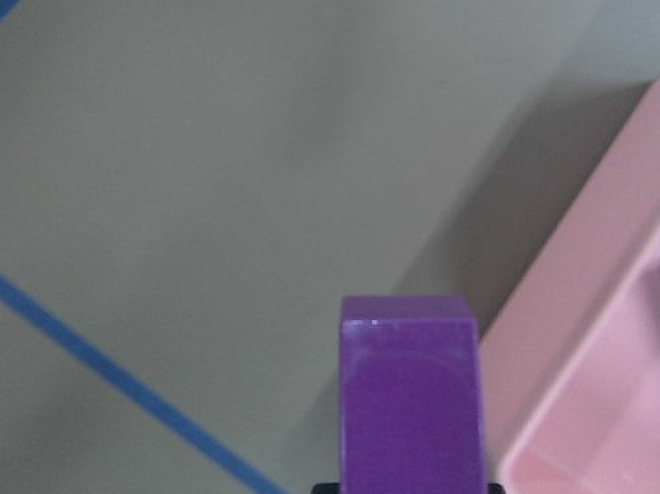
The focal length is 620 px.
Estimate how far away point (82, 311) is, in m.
0.321
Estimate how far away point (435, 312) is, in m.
0.142
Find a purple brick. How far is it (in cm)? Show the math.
Location: (410, 375)
Endpoints: (340, 400), (479, 398)
Apparent size = sqrt((479 - 340)^2 + (400 - 398)^2) = 139 px
Real size: about 3.0 cm
Depth = focal length * real size / apparent size = 620 * 3.0 / 139 = 13.4 cm
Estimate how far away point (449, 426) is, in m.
0.135
